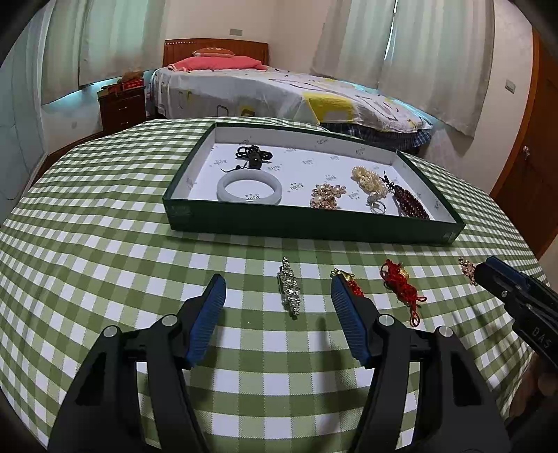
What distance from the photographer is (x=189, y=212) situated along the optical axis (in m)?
0.160

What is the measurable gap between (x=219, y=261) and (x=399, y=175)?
0.335 metres

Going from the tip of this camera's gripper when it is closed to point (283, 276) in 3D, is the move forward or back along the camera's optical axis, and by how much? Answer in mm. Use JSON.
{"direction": "forward", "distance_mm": 21}

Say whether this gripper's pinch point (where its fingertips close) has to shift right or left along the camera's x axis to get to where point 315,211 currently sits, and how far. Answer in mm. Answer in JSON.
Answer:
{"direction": "right", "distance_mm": 28}

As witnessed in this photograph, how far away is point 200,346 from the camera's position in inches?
2.59

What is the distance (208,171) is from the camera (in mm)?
252

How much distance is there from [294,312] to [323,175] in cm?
20.0

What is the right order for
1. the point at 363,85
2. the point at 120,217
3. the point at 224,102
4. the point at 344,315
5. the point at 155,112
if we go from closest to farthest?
1. the point at 344,315
2. the point at 120,217
3. the point at 224,102
4. the point at 363,85
5. the point at 155,112

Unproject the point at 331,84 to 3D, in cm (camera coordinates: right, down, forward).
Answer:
(35.1, -95.1, 119.6)

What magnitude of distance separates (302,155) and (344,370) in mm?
292

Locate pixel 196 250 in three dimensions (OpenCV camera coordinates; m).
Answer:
(-0.067, 0.020, 0.164)

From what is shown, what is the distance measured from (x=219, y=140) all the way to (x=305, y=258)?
0.815ft

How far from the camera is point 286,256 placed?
17.3 centimetres

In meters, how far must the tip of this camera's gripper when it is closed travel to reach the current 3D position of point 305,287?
0.032

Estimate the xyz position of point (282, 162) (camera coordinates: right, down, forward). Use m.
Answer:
(0.004, -0.088, 0.293)

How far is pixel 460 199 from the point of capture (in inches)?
13.27

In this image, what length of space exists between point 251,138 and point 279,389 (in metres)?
0.327

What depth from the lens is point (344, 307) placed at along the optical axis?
0.299 ft

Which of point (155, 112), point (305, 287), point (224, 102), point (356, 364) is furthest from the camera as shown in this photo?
point (155, 112)

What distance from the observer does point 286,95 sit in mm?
513

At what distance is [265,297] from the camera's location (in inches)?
5.64

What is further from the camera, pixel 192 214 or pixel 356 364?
pixel 192 214

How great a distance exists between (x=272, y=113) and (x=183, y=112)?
2.668 feet

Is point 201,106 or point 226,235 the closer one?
point 226,235

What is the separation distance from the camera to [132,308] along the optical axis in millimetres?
116

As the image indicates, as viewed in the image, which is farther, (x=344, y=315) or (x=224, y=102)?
(x=224, y=102)

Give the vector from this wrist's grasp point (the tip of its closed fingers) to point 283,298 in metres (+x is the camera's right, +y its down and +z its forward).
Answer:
(0.003, 0.016, 0.014)
